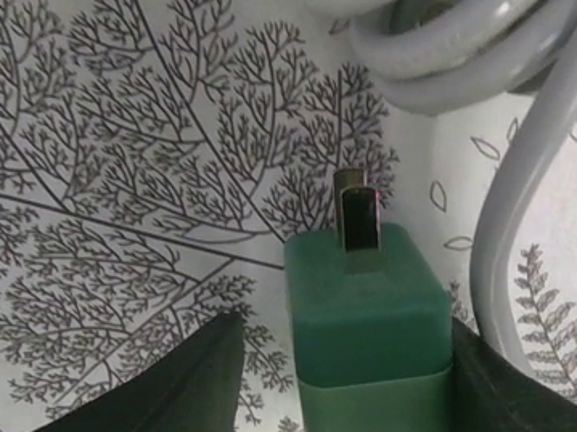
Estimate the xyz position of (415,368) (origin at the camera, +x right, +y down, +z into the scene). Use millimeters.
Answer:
(21, 25, 112)

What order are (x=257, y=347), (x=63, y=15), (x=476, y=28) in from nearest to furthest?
1. (x=476, y=28)
2. (x=63, y=15)
3. (x=257, y=347)

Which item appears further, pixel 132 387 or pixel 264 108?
pixel 264 108

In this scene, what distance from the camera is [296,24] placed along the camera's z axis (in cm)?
13.5

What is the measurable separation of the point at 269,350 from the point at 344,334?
0.05 metres

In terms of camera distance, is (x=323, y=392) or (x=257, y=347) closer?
(x=323, y=392)

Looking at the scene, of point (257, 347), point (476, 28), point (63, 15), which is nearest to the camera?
point (476, 28)

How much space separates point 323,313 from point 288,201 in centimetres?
4.0

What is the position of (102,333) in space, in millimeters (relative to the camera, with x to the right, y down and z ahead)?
(-40, 25, 151)

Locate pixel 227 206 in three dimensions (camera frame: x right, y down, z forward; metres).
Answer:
(-0.012, -0.002, 0.145)

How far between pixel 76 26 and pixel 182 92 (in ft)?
0.07

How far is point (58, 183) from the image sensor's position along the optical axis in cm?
14.1

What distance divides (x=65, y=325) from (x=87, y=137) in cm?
4.1

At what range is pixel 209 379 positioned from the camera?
0.12 m

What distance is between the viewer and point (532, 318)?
0.514ft

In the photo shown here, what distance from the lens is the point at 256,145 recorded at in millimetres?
141

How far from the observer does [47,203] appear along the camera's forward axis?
0.14 metres

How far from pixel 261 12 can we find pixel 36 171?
0.177 ft

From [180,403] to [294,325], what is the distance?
0.074 feet

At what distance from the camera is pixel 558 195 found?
148 mm

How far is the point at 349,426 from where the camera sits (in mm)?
113

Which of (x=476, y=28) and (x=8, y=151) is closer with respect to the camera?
(x=476, y=28)

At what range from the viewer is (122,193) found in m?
0.14
